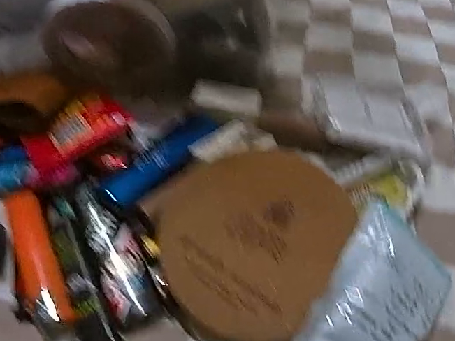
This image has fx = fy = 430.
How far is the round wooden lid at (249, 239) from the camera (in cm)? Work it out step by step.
Real size ≈ 9.6 cm
Opposite edges: (192, 326), (304, 158)
Size in pixels = sqrt((304 - 192)^2 + (326 - 158)^2) = 202 px
Distance from the camera = focal length * real size / size in pixels = 430 * 9.6 / 202 = 20.4 cm
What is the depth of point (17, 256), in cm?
20.5
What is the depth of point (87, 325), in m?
0.190
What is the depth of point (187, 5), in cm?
21.8
